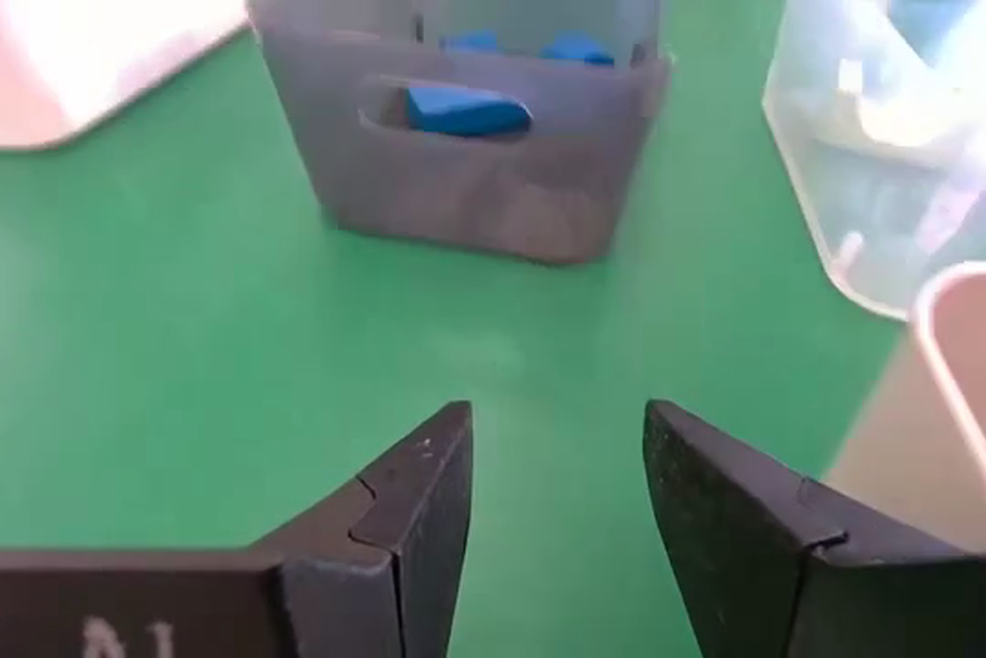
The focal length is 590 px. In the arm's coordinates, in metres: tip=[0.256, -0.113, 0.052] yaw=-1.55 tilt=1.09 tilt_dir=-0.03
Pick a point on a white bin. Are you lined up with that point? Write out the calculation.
White bin: at (961, 454)
Where the gripper would land, going straight down: (518, 571)
Offset right in the image ~ 0.064 m
Offset up in the image ~ -0.009 m (as if seen from straight overhead; perspective puts the point's pixel above the landing spot)
Image right, in the arm's axes = (cos(yaw), sin(yaw)) = (cos(-1.55), sin(-1.55)) = (0.021, -1.000)
Image up, in the arm's axes = (-sin(yaw), cos(yaw)) = (1.000, 0.021)
Move = offset right * image right + offset up * image up = 0.064 * (0.021, -1.000) + (-0.009) * (1.000, 0.021) = (-0.008, -0.064) m
Target = tip + move = (0.256, -0.113) + (-0.008, -0.064) = (0.248, -0.177) m
Length of the move = sqrt((-0.008)**2 + (-0.064)**2) = 0.064 m
Lined up (within 0.02 m)? 0.064 >= 0.02, so no
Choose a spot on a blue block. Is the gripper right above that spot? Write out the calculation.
Blue block: at (583, 46)
Where the gripper would land, going straight down: (518, 571)
Offset right in the image ~ 0.038 m
Offset up in the image ~ 0.269 m
Image right, in the arm's axes = (cos(yaw), sin(yaw)) = (cos(-1.55), sin(-1.55)) = (0.021, -1.000)
Image up, in the arm's axes = (-sin(yaw), cos(yaw)) = (1.000, 0.021)
Move = offset right * image right + offset up * image up = 0.038 * (0.021, -1.000) + 0.269 * (1.000, 0.021) = (0.270, -0.032) m
Target = tip + move = (0.256, -0.113) + (0.270, -0.032) = (0.526, -0.145) m
Length of the move = sqrt(0.270**2 + (-0.032)**2) = 0.272 m
Lined up (within 0.02 m)? 0.272 >= 0.02, so no
